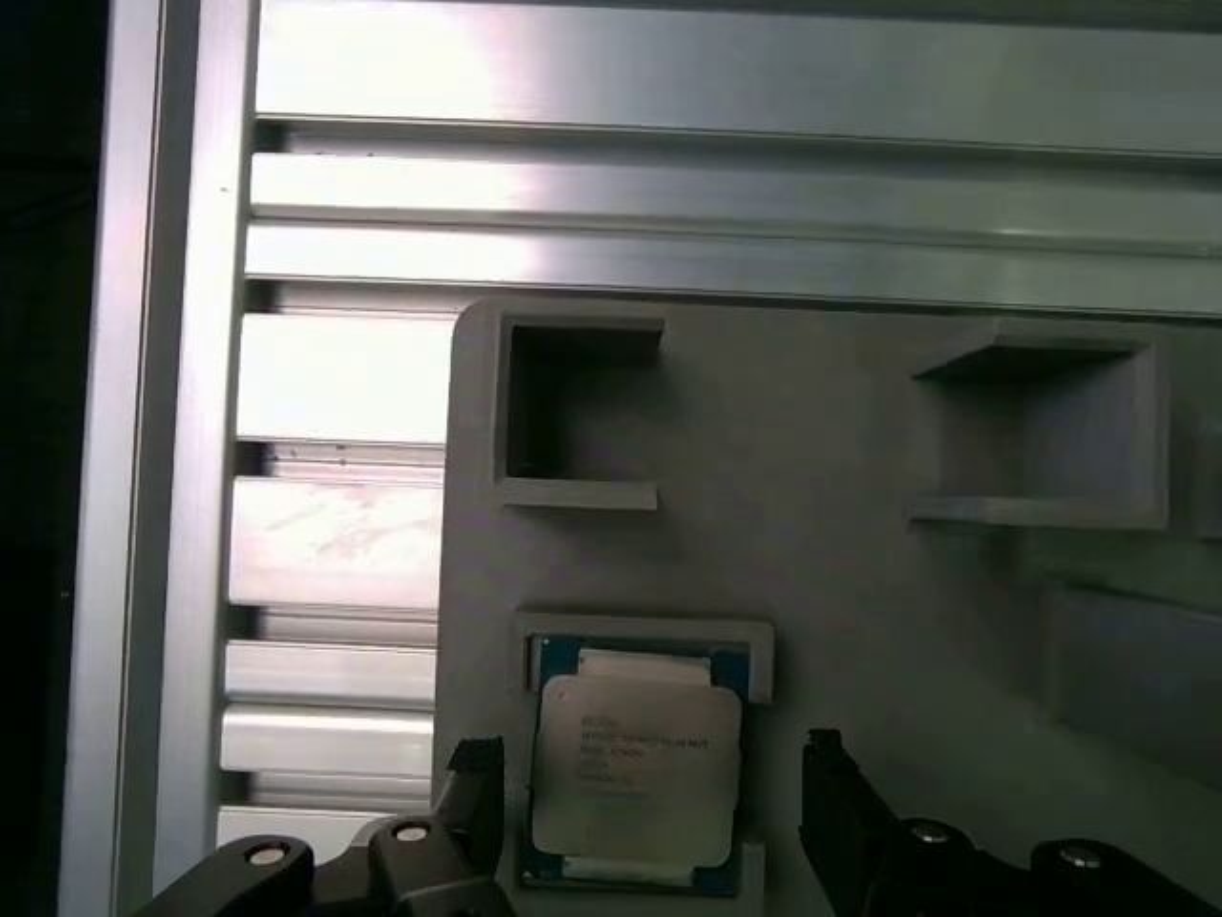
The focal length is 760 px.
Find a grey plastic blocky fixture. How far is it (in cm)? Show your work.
Location: (1054, 411)
Edge pixels: (938, 421), (1167, 427)
Apparent size = √((1167 - 938)² + (427 - 421)²) = 229 px
Actual size ≈ 4.7 cm
Distance = focal length · actual size / apparent size = 760 · 4.7 / 229 = 15.6 cm
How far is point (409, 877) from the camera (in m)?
0.09
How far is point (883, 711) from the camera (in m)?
0.17
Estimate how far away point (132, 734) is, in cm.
18.2
